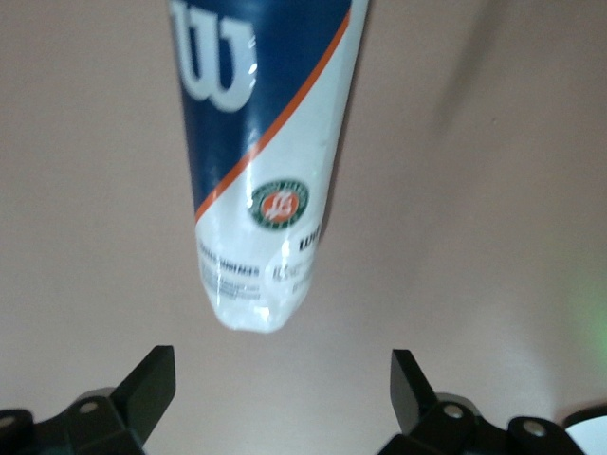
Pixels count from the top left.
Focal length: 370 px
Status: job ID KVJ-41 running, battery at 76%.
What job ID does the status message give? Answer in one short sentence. The job ID is KVJ-41.
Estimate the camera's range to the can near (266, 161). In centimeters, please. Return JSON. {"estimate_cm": 14.3}
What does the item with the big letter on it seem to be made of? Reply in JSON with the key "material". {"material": "plastic"}
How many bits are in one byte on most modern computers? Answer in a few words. Eight bits
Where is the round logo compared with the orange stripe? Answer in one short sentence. The round logo is on the white part, just below and to the right of the orange stripe.
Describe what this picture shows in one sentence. A blue and white Wilson-style container with an orange stripe and a round green and orange logo is on a plain pale surface, with two black gripper fingers at the bottom of the view.
